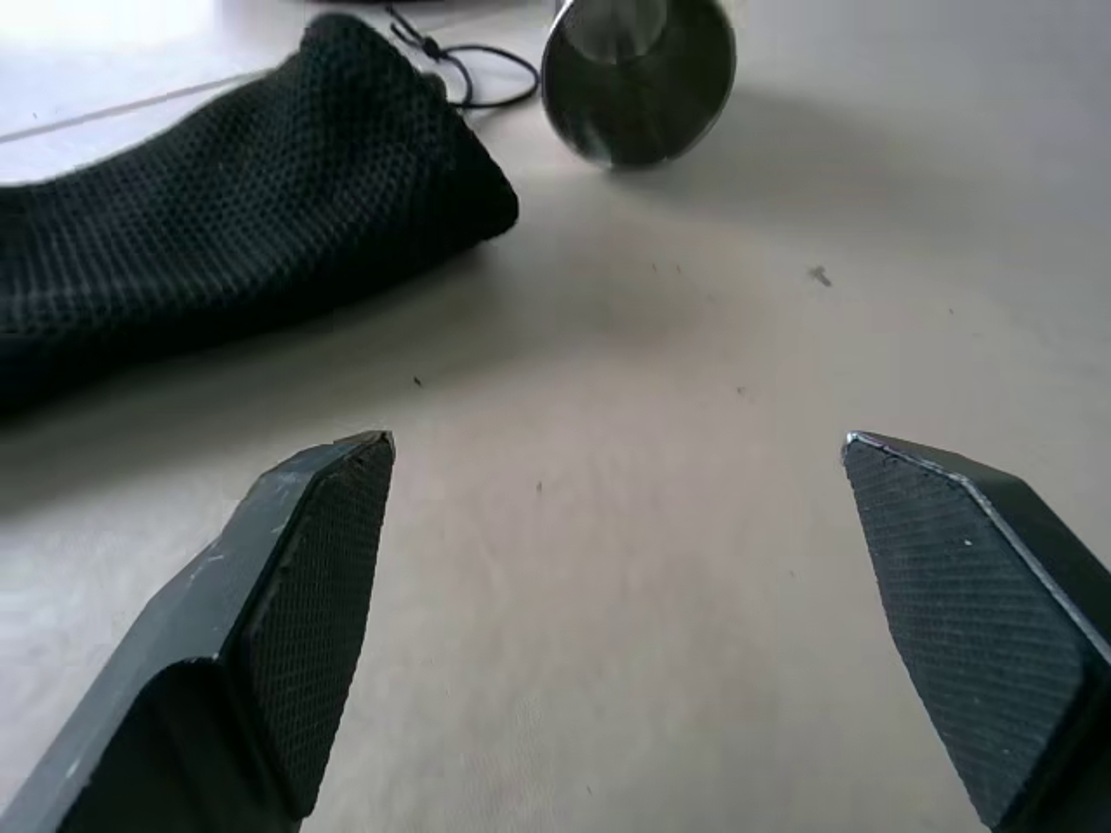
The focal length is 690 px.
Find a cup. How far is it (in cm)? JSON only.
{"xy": [637, 70], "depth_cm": 24.2}
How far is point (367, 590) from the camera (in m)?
0.090
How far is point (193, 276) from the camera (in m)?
0.165
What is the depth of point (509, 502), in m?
0.154
